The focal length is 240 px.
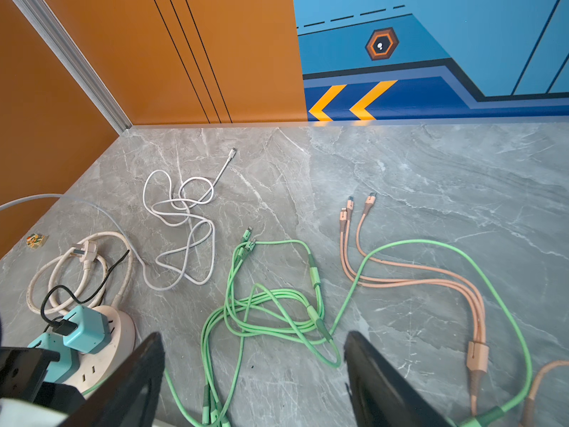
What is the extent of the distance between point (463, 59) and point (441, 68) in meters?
0.027

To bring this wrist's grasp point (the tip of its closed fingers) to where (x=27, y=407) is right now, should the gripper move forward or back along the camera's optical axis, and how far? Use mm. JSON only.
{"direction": "forward", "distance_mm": 27}

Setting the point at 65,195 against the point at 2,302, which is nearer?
the point at 2,302

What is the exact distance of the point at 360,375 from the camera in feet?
0.283

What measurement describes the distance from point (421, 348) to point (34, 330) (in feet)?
1.774

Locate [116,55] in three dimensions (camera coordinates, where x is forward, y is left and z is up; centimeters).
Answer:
(54.5, 42.5, 37.5)

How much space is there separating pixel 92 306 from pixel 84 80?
61.4 cm

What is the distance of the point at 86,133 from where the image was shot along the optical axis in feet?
2.060

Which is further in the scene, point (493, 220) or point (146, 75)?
point (146, 75)

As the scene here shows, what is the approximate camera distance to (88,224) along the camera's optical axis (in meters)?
0.463

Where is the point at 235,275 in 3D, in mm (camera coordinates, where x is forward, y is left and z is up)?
(335, 71, -81)

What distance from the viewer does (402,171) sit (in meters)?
0.386

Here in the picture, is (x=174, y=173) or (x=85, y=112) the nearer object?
(x=174, y=173)

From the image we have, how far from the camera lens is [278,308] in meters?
0.300

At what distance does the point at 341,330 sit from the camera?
0.277 m

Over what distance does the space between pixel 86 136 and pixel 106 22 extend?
0.301m

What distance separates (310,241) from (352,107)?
29.4cm

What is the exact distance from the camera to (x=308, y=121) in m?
0.545

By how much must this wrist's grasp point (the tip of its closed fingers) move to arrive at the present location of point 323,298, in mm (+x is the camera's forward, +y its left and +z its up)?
(204, -58, -47)

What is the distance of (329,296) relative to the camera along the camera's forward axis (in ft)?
0.980

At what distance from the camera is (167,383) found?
27.1cm

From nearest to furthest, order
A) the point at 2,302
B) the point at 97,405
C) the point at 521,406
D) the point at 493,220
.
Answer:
1. the point at 97,405
2. the point at 521,406
3. the point at 493,220
4. the point at 2,302

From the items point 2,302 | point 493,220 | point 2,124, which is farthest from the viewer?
point 2,124

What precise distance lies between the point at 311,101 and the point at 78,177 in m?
0.674

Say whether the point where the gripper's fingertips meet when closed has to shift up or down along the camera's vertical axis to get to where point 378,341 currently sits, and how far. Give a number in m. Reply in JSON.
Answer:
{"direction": "down", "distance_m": 0.076}

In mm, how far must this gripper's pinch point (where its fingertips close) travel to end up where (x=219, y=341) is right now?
227

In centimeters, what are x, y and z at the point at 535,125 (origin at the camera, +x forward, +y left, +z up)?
(39.1, -35.5, 12.0)
